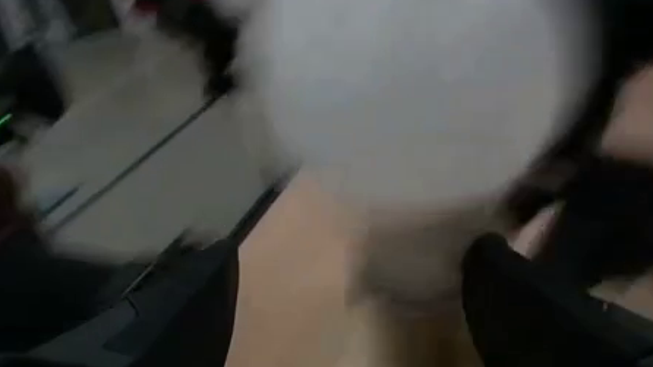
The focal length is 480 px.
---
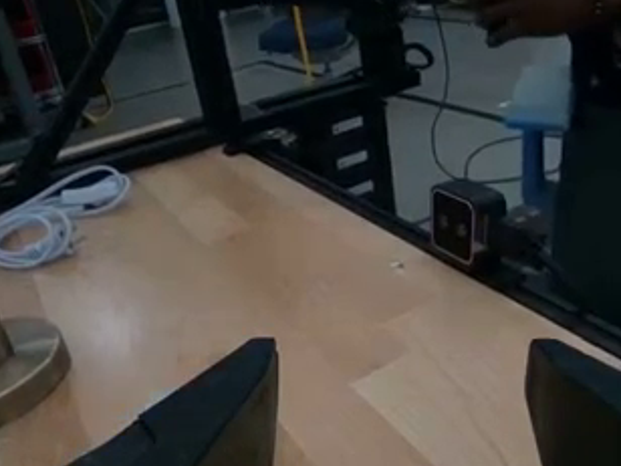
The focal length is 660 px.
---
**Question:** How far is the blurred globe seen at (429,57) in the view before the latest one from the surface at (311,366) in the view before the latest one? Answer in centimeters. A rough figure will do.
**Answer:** ~24 cm

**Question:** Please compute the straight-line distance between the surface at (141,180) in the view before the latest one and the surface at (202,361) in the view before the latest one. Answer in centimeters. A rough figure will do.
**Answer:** Around 233 cm.

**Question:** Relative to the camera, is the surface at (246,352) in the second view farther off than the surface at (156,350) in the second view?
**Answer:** nope

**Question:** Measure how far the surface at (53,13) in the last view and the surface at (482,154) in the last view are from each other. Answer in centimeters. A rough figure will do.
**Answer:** About 253 cm apart.

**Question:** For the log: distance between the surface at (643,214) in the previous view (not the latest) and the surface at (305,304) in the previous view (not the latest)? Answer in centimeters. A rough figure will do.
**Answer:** The distance is about 22 cm.

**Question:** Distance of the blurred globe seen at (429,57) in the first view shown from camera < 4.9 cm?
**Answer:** nope

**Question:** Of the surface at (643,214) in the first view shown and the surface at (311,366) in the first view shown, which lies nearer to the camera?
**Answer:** It's the surface at (643,214) in the first view shown.

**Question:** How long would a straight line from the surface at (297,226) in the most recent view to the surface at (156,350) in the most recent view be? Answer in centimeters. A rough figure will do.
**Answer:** ~17 cm

